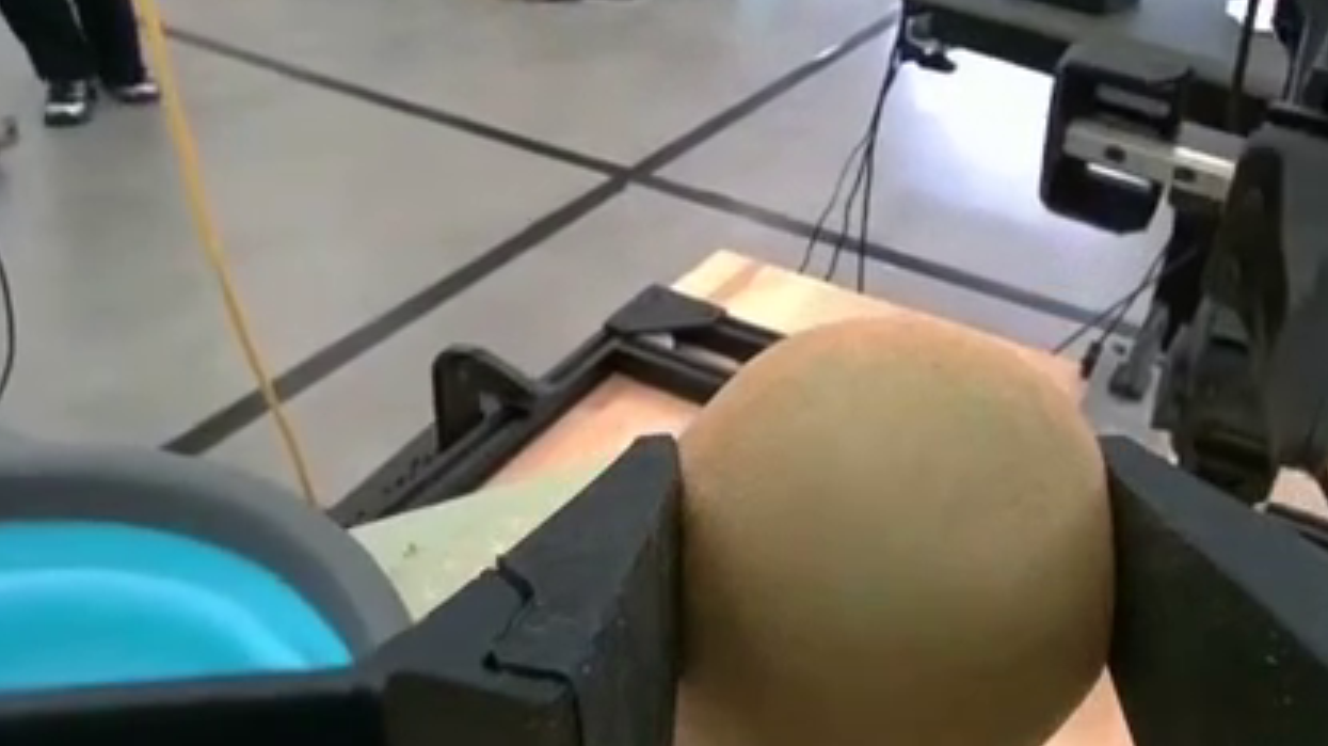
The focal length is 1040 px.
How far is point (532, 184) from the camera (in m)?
2.803
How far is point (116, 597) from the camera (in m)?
0.238
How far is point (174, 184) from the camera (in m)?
2.666
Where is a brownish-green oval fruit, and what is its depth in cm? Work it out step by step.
Pixel: (897, 536)
Edge pixels: (683, 583), (1111, 592)
Span in pixels = sqrt((1111 - 683)**2 + (592 - 583)**2) = 428 px
True span ~ 3.8 cm
Distance from the camera = focal length * true span / span in pixels = 1040 * 3.8 / 428 = 9.2 cm
